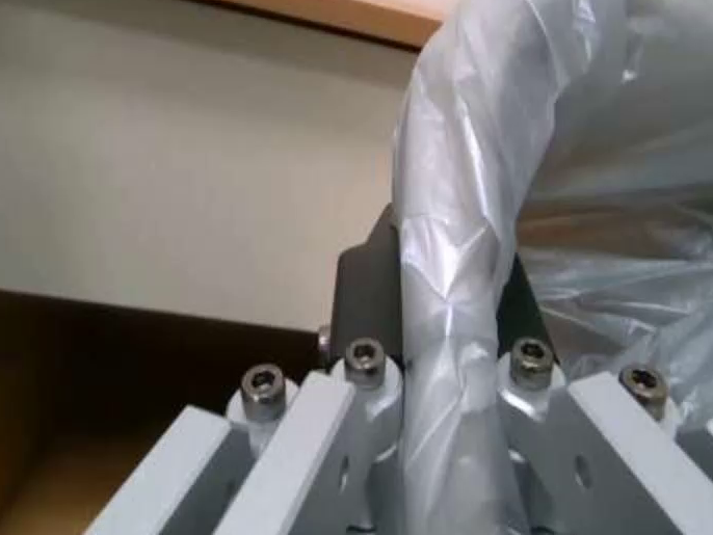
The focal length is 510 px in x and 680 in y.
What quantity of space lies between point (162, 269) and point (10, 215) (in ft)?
0.28

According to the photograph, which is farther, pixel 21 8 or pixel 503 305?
pixel 21 8

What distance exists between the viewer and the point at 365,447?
0.10 metres

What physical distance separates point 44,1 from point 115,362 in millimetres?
427

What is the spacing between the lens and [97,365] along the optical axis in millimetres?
611

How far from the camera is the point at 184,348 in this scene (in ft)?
2.15

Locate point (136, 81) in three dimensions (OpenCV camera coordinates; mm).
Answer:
(-119, -76, 275)

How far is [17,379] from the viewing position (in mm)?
445

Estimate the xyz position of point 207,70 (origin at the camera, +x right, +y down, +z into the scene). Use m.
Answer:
(-0.081, -0.081, 0.276)

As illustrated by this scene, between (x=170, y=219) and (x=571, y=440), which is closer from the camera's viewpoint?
(x=571, y=440)

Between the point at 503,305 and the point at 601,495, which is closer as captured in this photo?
the point at 601,495

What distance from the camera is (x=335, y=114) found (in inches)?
11.41

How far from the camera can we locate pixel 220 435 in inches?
3.50

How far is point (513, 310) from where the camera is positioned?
0.11 metres

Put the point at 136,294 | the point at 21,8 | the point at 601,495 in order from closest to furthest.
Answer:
the point at 601,495
the point at 21,8
the point at 136,294

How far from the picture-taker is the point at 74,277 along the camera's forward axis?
0.30 m

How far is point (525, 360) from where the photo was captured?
0.10 meters

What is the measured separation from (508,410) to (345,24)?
20.2 centimetres

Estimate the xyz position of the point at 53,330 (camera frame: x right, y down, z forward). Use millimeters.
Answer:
(-294, 46, 506)

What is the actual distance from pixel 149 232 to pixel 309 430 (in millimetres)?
247

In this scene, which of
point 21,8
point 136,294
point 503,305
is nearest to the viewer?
point 503,305

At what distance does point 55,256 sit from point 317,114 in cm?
16.4

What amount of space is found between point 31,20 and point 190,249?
12.0 cm
